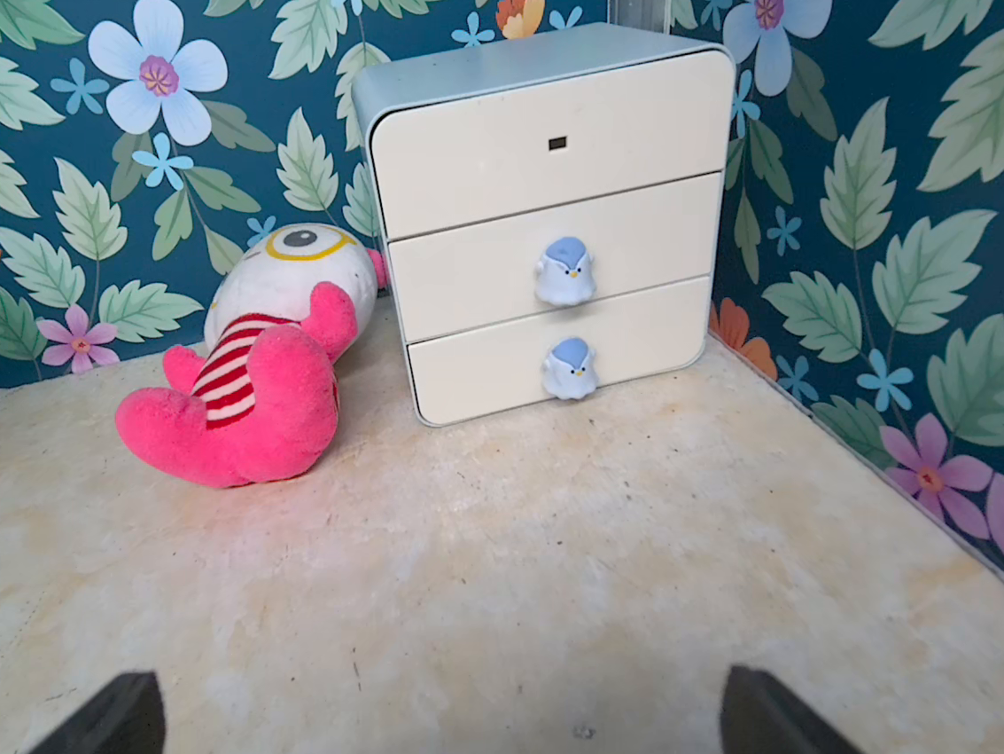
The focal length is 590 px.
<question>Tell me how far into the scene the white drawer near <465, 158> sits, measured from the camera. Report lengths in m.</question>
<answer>Around 0.278 m</answer>
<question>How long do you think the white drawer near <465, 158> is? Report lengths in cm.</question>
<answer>Around 17.7 cm</answer>
